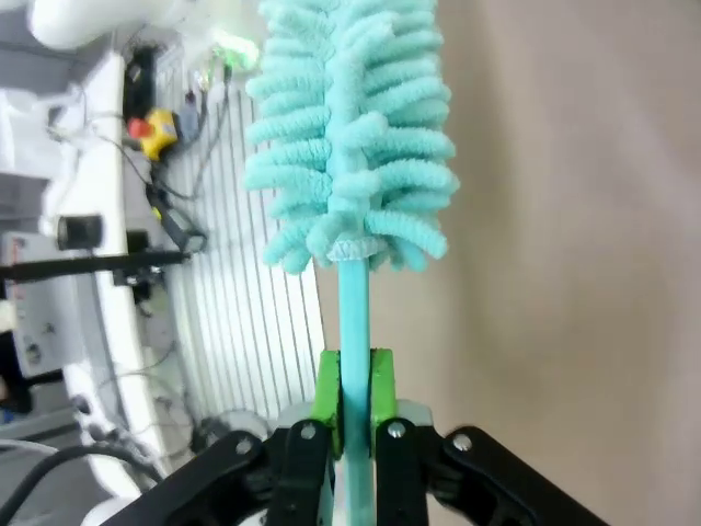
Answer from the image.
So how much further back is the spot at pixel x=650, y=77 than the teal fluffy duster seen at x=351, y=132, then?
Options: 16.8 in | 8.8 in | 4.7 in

4.7 in

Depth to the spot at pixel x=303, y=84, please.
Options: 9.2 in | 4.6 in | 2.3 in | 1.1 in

4.6 in

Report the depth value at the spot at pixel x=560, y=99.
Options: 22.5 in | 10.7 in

10.7 in

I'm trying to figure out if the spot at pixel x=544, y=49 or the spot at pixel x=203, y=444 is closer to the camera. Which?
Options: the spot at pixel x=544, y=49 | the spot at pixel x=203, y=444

the spot at pixel x=544, y=49

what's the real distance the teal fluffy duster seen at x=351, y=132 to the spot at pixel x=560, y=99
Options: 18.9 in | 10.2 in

10.2 in

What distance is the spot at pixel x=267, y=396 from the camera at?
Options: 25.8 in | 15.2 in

25.8 in

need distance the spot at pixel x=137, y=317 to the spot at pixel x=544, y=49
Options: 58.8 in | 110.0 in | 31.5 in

31.5 in

